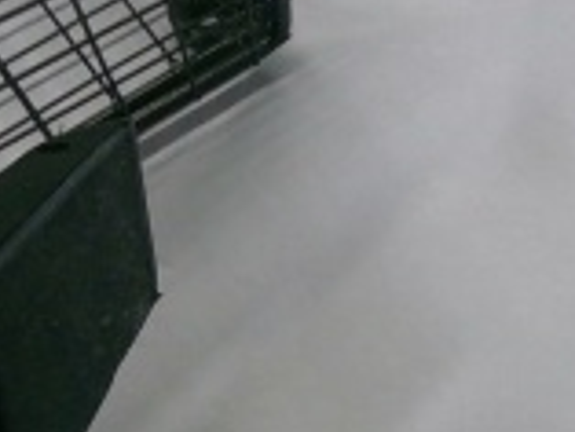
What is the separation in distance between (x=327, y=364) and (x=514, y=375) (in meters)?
0.03

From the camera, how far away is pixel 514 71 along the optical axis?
0.16m

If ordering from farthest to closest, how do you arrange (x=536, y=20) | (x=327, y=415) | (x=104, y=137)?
(x=536, y=20), (x=327, y=415), (x=104, y=137)

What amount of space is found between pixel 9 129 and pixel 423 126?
0.08 m

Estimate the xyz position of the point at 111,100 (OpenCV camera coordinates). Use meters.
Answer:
(-0.034, -0.023, 0.161)

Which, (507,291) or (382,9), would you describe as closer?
(507,291)

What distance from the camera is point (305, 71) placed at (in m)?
0.16

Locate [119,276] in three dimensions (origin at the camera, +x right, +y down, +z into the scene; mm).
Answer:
(-19, 7, 98)

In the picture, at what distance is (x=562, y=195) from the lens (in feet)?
0.49

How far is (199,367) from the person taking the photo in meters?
0.14

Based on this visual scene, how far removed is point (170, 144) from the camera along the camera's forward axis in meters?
0.16

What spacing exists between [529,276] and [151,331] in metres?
0.07

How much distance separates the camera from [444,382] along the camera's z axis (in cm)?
13.9

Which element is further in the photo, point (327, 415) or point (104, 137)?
point (327, 415)

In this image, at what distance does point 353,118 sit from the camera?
0.512 ft

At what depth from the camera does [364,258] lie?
0.15 metres

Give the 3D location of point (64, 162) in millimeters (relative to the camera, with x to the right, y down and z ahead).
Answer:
(-24, -6, 92)

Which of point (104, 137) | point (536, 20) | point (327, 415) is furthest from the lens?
point (536, 20)

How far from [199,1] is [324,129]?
0.120ft

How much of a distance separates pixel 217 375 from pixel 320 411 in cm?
1.9

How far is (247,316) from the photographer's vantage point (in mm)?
145
